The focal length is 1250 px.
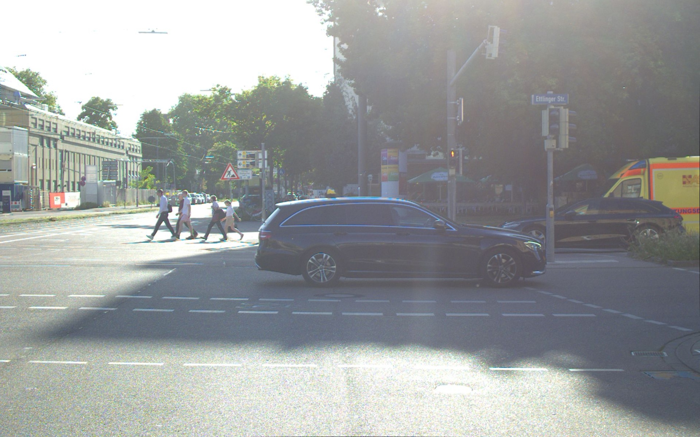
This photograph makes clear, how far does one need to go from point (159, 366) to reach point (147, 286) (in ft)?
29.3

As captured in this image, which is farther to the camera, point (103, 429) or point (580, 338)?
point (580, 338)

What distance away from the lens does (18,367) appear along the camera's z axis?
11.2 metres

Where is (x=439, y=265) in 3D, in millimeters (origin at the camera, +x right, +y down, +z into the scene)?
(1495, 830, 20357)

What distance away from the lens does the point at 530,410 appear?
9357 mm

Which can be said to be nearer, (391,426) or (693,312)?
(391,426)

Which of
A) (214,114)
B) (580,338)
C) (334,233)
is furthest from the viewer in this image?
(214,114)

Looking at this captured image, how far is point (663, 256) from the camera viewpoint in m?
25.5

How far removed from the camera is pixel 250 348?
1272cm

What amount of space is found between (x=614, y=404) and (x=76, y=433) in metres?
4.13

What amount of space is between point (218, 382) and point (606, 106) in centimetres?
3400

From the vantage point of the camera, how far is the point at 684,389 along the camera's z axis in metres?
10.5

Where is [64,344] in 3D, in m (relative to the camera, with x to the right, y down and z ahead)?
(-2.92, 1.34, 12.86)

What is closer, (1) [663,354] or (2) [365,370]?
(2) [365,370]

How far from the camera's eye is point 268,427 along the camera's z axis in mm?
8411

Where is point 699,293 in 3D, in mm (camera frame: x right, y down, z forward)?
(5467, 1232, 19426)

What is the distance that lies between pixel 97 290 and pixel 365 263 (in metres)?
4.32

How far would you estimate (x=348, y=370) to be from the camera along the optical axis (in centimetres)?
1142

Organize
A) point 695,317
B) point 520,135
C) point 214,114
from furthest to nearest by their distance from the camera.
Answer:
point 214,114 > point 520,135 > point 695,317

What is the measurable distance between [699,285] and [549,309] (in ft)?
15.2

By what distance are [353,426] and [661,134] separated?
39.6m

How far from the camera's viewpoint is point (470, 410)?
30.7 feet

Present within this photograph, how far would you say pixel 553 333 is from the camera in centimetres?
1457
